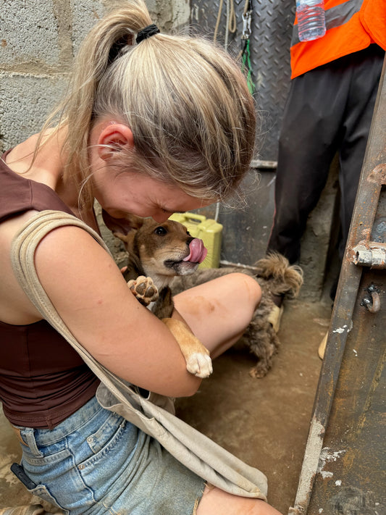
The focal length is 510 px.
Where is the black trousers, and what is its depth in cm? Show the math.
Location: (317, 142)
Edges: (284, 255), (371, 44)
Size in the image = sqrt((371 - 284)^2 + (255 - 44)^2) = 228 px
Actual size ≈ 74.6 cm
Depth = focal length * actual size / size in the image = 510 * 74.6 / 228 = 166.9 cm
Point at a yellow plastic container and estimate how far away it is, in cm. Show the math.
Location: (204, 235)
Edges: (188, 213), (219, 260)
Size in the image = sqrt((219 - 188)^2 + (260 - 213)^2) = 56 px
Actual size ≈ 22.3 cm
Depth = focal length * actual size / size in the image = 510 * 22.3 / 56 = 203.1 cm
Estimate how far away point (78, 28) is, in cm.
152.5
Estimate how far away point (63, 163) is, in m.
0.92
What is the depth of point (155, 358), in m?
0.90
